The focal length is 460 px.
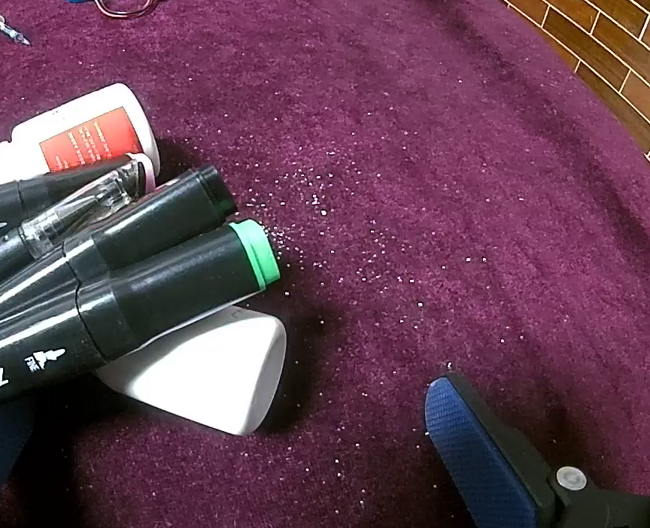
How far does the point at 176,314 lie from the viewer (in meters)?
0.079

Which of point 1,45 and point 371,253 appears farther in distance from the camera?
point 1,45

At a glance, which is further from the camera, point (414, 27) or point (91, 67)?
point (414, 27)

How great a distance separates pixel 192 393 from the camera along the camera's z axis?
87 millimetres

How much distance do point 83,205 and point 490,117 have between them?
173mm

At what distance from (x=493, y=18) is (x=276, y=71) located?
144 mm

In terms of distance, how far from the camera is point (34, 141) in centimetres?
10.6

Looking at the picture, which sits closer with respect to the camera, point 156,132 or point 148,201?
point 148,201

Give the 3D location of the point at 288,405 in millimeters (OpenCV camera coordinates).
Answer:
(-8, 35, 112)

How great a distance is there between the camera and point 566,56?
69.2cm

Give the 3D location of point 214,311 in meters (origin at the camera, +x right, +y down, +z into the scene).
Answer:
(-0.020, 0.009, 0.083)

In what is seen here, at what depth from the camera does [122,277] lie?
0.077 m

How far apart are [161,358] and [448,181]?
0.401ft

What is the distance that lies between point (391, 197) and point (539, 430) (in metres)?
0.090

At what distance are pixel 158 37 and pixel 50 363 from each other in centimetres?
18.5

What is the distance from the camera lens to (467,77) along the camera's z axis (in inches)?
8.32

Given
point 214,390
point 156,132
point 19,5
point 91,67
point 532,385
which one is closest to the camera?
point 214,390

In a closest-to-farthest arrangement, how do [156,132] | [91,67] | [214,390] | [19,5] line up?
1. [214,390]
2. [156,132]
3. [91,67]
4. [19,5]

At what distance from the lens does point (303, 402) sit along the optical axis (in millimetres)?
113

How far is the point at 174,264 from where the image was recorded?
0.079 metres

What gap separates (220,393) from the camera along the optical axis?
0.087 m

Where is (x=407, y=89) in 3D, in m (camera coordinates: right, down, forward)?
(0.040, -0.077, 0.196)

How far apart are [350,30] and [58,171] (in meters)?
0.174
